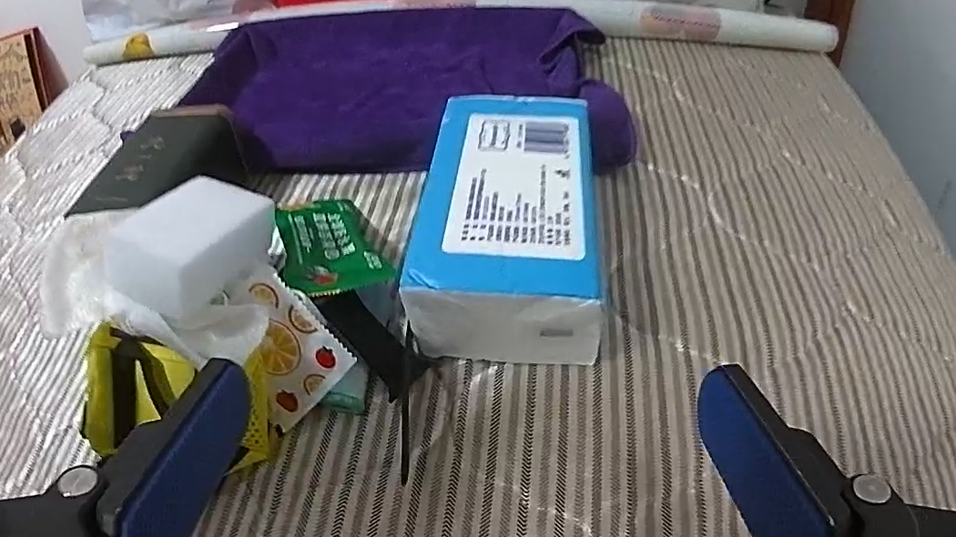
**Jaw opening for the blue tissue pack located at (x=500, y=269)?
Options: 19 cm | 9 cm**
9 cm

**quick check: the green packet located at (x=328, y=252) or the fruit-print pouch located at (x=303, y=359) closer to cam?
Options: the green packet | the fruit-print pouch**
the fruit-print pouch

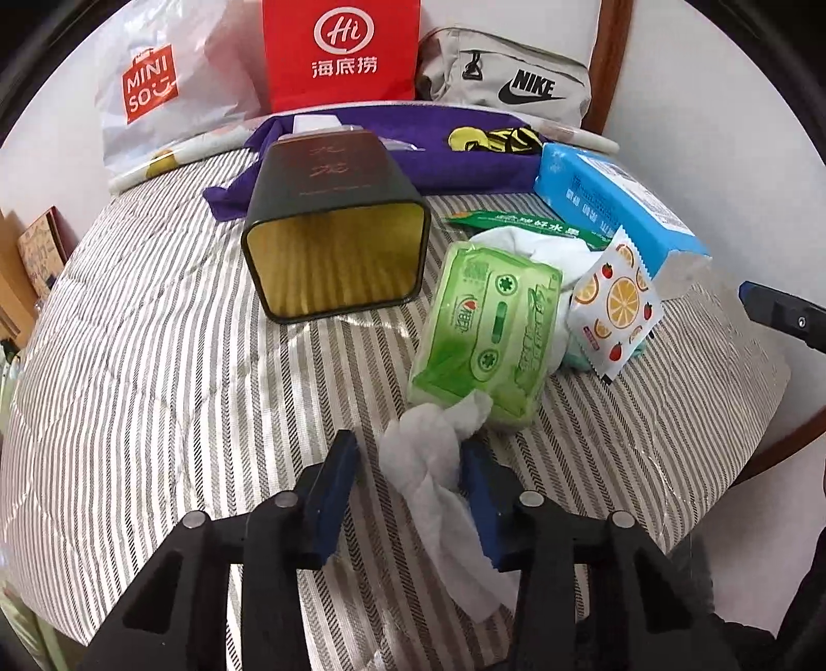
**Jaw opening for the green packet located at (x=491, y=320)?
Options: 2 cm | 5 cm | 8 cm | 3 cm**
5 cm

